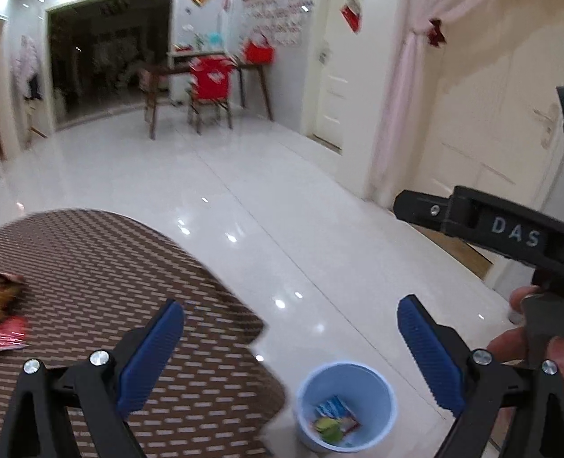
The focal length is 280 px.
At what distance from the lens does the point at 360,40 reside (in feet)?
4.352

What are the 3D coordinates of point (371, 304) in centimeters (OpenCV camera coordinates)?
(37.3, 31.9, 108.6)

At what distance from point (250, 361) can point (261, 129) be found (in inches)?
114.65

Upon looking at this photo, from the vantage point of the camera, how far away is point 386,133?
1.459m

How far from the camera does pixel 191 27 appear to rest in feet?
10.847

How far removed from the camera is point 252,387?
0.595 ft

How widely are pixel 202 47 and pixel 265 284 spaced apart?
13.438 ft

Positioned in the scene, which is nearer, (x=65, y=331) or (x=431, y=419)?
(x=65, y=331)

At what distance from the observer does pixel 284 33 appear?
8.005 feet

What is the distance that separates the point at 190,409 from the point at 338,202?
1.654m

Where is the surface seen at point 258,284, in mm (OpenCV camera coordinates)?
(-98, 235, 1148)

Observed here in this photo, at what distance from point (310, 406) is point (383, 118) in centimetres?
145.9

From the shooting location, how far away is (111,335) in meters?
0.194

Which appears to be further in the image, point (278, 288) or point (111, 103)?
point (111, 103)

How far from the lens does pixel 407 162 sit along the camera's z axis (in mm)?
1572

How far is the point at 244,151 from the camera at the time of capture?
2.298 meters

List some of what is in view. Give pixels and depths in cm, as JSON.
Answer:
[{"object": "brown dotted tablecloth", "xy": [109, 265], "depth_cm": 25.5}, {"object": "red cover", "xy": [211, 91], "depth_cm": 244.8}, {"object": "light blue bin", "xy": [346, 406], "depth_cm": 67.8}]

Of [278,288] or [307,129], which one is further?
[307,129]
